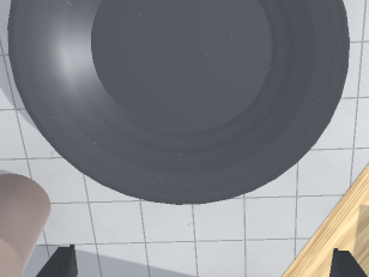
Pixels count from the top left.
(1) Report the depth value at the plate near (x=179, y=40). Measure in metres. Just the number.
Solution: 0.290
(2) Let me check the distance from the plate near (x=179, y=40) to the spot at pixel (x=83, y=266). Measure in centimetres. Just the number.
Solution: 16.7
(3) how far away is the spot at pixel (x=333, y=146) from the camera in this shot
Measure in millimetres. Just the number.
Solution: 317
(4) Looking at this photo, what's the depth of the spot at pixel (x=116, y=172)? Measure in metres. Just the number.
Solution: 0.311
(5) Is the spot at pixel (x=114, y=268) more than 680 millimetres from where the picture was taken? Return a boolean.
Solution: False
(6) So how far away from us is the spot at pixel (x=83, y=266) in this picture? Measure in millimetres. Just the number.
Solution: 367
